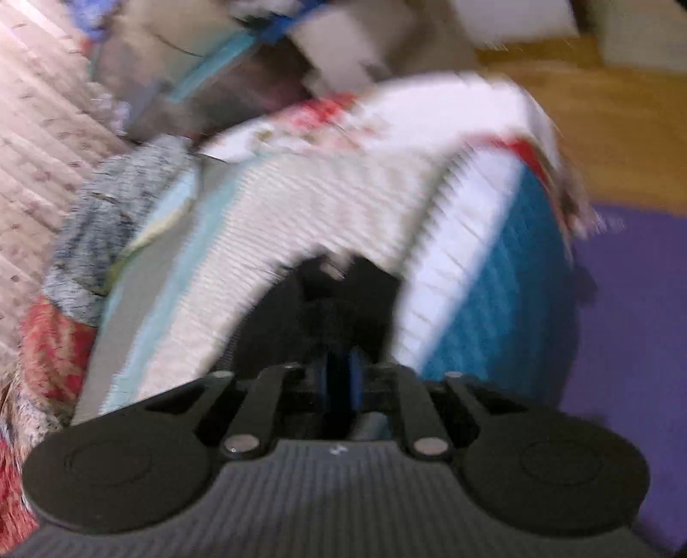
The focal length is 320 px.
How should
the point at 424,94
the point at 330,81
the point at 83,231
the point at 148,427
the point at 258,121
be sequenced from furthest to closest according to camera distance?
the point at 83,231
the point at 258,121
the point at 330,81
the point at 424,94
the point at 148,427

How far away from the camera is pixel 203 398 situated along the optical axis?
0.072m

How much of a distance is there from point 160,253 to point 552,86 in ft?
3.917

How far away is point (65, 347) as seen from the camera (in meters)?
0.534

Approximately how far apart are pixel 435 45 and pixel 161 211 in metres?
0.591

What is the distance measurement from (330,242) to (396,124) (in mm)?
133

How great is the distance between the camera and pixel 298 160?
0.328m

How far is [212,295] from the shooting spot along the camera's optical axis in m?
0.307

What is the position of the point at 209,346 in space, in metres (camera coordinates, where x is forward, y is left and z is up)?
(0.270, 0.114, -0.062)

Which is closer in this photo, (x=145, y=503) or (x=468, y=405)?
(x=145, y=503)

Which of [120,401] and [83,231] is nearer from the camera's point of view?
[120,401]

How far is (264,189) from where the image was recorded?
338 mm

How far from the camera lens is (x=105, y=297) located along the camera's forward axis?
0.613 meters

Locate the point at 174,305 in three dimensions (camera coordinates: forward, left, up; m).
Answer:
(0.357, 0.198, -0.035)

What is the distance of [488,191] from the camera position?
0.596 ft

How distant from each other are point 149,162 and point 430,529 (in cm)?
78.1

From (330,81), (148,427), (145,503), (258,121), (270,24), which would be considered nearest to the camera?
(145,503)

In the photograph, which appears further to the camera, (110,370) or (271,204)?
(110,370)

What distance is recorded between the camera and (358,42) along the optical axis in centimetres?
33.4

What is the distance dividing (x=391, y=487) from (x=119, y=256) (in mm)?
757

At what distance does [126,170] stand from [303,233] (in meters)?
0.630

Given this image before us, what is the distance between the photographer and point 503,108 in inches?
8.28

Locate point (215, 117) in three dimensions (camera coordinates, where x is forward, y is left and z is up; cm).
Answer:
(62.1, 27.0, 35.7)
